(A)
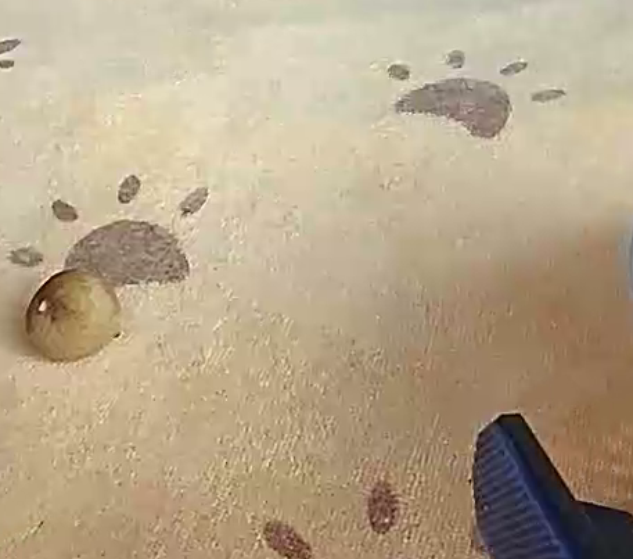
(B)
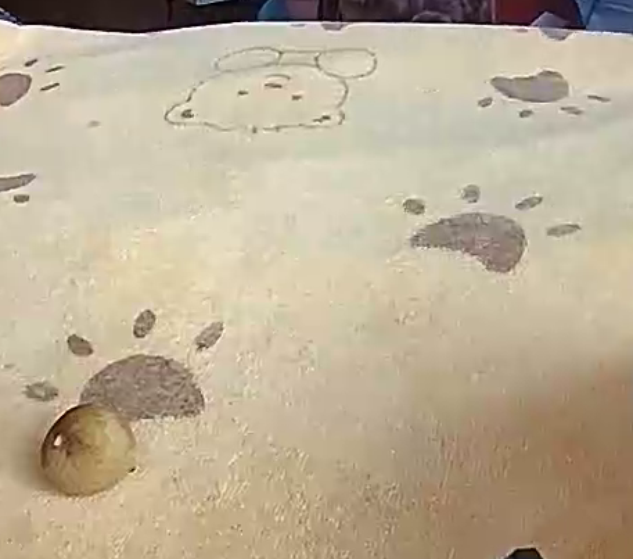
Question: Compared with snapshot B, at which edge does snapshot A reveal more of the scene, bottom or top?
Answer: bottom

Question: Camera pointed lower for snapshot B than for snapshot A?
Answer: no

